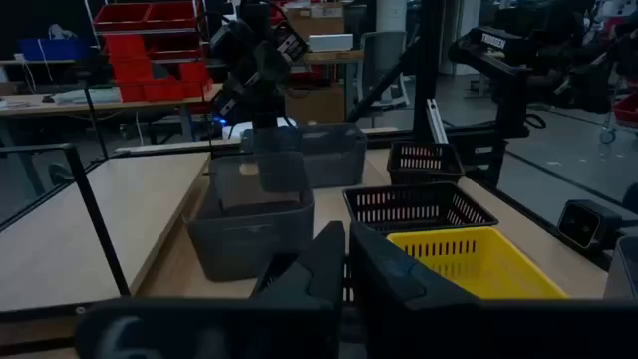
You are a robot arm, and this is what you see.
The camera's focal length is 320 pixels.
The yellow basket at (471,254) should sit in the middle of the final image. Adding canvas is not allowed, only trimming: which side, right or left? left
Which side of the black basket at (415,207) would you tap to send it away from the middle of the picture, left or right? left
